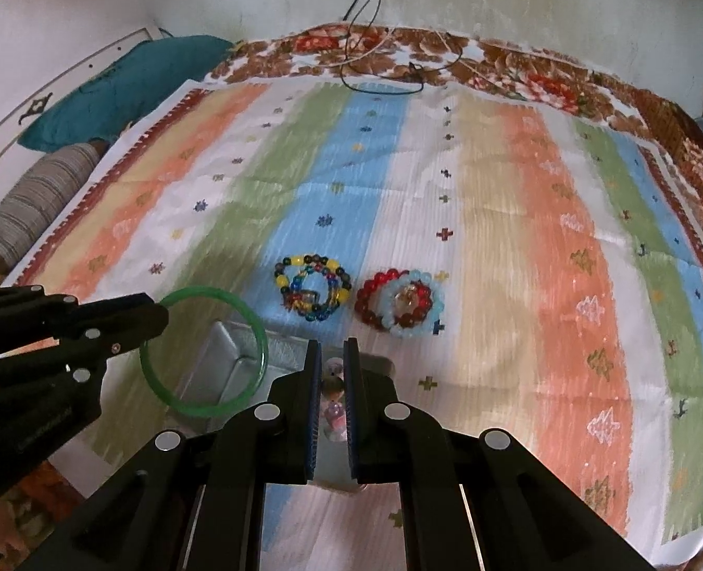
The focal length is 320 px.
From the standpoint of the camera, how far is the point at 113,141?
1.791 feet

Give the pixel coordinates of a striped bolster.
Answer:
(36, 200)

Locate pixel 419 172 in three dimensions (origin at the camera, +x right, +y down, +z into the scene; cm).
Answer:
(9.6, -15.7, 42.0)

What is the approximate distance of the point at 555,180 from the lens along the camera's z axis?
415 millimetres

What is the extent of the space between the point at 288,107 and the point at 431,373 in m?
0.57

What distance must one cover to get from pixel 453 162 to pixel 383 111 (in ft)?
0.66

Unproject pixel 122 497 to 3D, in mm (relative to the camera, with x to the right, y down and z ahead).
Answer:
(-48, 46, 43)

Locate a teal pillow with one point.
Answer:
(130, 86)

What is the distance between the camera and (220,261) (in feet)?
1.14

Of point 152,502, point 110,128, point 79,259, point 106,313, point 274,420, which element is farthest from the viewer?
point 110,128

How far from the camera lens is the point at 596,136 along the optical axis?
1.652 ft

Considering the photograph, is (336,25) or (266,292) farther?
(336,25)

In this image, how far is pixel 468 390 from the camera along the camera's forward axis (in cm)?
25.2

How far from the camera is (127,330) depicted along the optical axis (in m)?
0.12

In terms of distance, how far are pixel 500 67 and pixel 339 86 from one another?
44.1 centimetres

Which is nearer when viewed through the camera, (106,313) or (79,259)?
(106,313)

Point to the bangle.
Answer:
[260,346]

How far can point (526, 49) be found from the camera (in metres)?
0.65

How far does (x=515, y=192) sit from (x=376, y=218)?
0.21 m

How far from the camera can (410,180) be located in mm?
412

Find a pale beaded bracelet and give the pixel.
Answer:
[334,393]
